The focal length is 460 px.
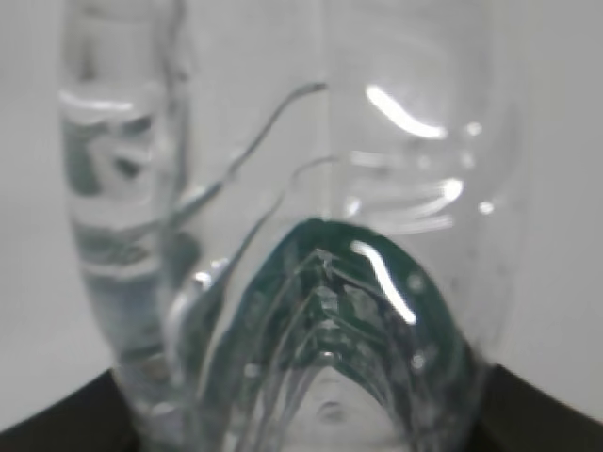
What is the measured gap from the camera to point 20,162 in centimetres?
22.4

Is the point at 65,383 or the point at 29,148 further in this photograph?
the point at 65,383

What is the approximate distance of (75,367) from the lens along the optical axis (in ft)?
0.932

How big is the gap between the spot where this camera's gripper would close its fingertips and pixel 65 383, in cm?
22.4

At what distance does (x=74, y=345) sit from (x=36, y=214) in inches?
3.57

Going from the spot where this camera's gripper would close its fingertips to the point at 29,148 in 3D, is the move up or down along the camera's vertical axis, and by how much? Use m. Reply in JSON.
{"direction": "up", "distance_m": 0.055}

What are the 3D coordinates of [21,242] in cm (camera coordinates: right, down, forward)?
(-13.9, 1.7, 23.0)

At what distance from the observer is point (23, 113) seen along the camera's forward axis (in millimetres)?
221

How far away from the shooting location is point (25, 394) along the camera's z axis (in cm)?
24.7

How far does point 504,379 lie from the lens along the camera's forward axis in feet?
0.256

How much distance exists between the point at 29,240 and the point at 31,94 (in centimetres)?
7.2

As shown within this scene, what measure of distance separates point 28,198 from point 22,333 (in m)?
0.070

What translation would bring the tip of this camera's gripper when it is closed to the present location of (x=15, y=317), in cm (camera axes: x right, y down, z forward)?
(-14.2, 2.9, 11.1)

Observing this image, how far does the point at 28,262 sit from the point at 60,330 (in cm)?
5.2

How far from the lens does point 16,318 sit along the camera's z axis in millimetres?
233

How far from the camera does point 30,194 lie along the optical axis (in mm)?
231

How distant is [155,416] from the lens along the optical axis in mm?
73

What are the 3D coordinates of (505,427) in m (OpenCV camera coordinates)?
(0.027, 0.030, 0.063)

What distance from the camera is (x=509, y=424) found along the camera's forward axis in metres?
0.064

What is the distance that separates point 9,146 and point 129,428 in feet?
0.653

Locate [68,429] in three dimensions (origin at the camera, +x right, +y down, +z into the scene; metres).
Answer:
(-0.032, 0.030, 0.063)
